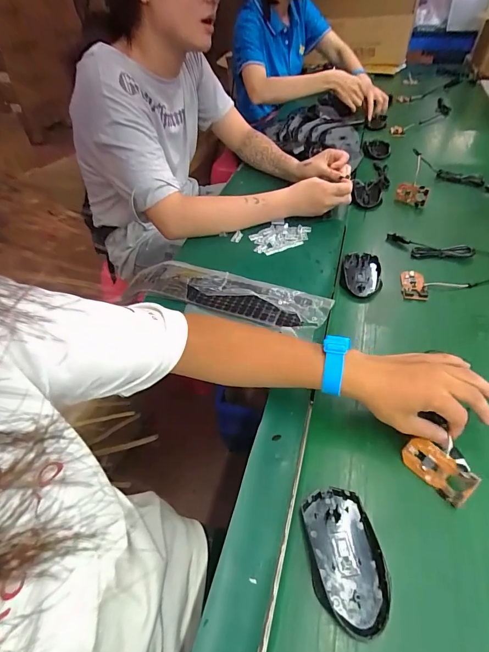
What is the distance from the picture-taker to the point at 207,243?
71.3 cm

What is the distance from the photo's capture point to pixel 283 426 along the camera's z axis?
42.2cm

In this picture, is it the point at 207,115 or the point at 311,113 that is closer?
the point at 207,115

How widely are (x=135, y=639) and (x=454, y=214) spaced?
936mm

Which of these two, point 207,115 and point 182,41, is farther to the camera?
point 207,115

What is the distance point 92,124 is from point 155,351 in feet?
1.703

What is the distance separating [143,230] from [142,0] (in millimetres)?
453

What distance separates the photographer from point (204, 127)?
954mm

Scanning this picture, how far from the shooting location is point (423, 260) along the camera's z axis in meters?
0.646

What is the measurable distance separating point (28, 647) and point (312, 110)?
1.227 meters

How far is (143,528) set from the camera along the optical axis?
17.81 inches

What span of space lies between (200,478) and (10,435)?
1007 millimetres

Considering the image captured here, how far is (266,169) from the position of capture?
907mm

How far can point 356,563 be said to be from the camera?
0.326 m

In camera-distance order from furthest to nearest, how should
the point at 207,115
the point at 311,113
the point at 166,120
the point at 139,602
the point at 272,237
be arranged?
1. the point at 311,113
2. the point at 207,115
3. the point at 166,120
4. the point at 272,237
5. the point at 139,602

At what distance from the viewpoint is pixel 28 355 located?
0.325 meters

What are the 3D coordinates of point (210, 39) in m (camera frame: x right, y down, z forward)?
(-0.065, -0.545, 0.681)

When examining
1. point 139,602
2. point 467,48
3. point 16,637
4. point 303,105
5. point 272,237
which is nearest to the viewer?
point 16,637

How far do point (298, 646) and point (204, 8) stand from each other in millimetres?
905

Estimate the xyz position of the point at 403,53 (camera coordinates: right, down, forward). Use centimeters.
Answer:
(75.5, -129.3, 169.8)

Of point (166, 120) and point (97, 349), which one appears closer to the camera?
point (97, 349)

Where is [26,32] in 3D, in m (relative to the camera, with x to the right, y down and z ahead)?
(-0.339, -0.457, 0.557)

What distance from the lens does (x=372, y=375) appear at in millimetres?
374
